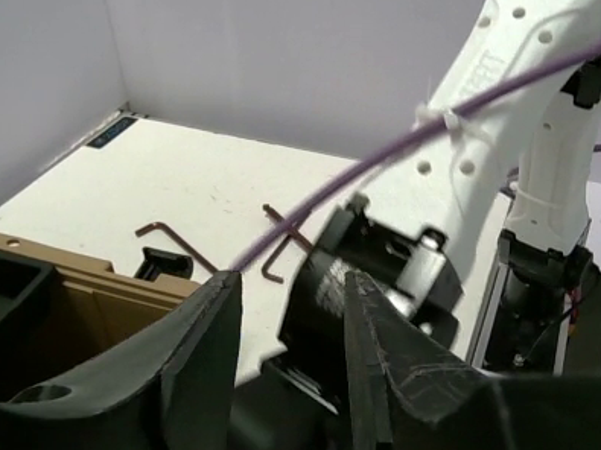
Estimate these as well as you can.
<question>Along the viewing direction, how far away is the spot at (432,181)?</question>
<answer>30.6cm.</answer>
<question>Does the spot at (219,417) or the spot at (553,171) sit farther from the camera?</question>
<answer>Farther: the spot at (553,171)</answer>
<question>Distance from camera to the spot at (41,272): does it exceed 30cm? Answer yes or no.</question>
<answer>yes</answer>
<question>Of the spot at (484,245) and the spot at (533,227), which lies nearer to the camera?</question>
<answer>The spot at (533,227), I think.</answer>
<question>Distance between the spot at (533,227) and the spot at (432,181) please</question>
<answer>About 29.0cm apart.</answer>
<question>In this picture, how far from the camera is the spot at (534,310)?</question>
<answer>It's 64.7cm away.</answer>
